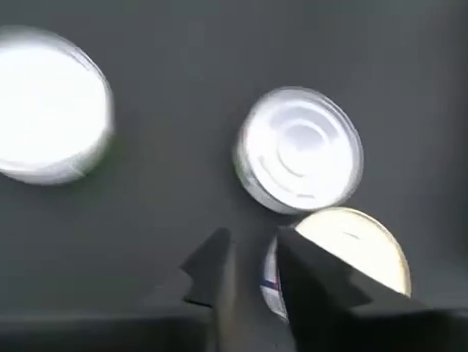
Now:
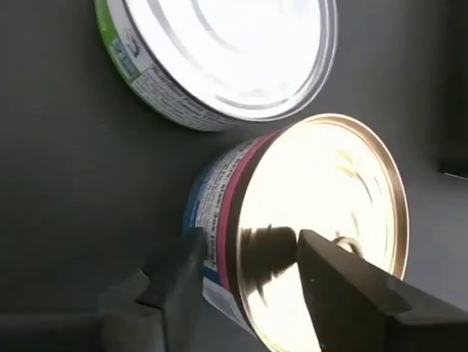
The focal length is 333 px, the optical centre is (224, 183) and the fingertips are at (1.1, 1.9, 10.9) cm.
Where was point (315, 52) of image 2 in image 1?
[348, 177]
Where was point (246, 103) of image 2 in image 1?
[303, 202]
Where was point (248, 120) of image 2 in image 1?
[301, 209]
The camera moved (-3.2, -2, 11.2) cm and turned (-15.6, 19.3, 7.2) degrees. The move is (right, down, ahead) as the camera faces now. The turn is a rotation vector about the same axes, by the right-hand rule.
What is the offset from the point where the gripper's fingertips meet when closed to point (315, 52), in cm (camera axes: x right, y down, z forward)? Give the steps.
Same point in image 1: (348, 177)
Lens distortion: small
Corrected for the turn = (348, 177) rotated by (15.6, -19.3, -7.2) degrees = (226, 78)
Parallax in x = 226 - 315 = -89 px
Pixels from centre = 226 - 224 = 2 px
Depth = (focal length * move right - pixels from centre * move ahead) / parallax = (333 * (-3.2) - 2 * 11.2) / (-89) = (-1065.6 - 22.4) / (-89) = -1088 / (-89) = 12.2 cm
Right of the camera = (x - centre x) * depth / focal length = (315 - 224) * 12.2 / 333 = 3.3 cm
Down from the camera = (y - centre y) * depth / focal length = (52 - 183) * 12.2 / 333 = -4.8 cm
Offset = (right, down, depth) - fingertips = (3.3, -4.8, 12.2) - (1.1, 1.9, 10.9) = (2.2, -6.7, 1.3) cm
Is that point where the fingertips would close? no
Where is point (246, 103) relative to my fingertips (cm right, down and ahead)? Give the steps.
Same point in image 1: (303, 202)
Lens distortion: small
Corrected for the turn = (303, 202) rotated by (15.6, -19.3, -7.2) degrees = (185, 107)
Parallax in x = 185 - 246 = -61 px
Pixels from centre = 185 - 224 = -39 px
Depth = (focal length * move right - pixels from centre * move ahead) / parallax = (333 * (-3.2) - (-39) * 11.2) / (-61) = (-1065.6 - (-436.8)) / (-61) = -628.8 / (-61) = 10.3 cm
Right of the camera = (x - centre x) * depth / focal length = (246 - 224) * 10.3 / 333 = 0.7 cm
Down from the camera = (y - centre y) * depth / focal length = (103 - 183) * 10.3 / 333 = -2.5 cm
Offset = (right, down, depth) - fingertips = (0.7, -2.5, 10.3) - (1.1, 1.9, 10.9) = (-0.4, -4.4, -0.6) cm
Is that point where the fingertips would close? no
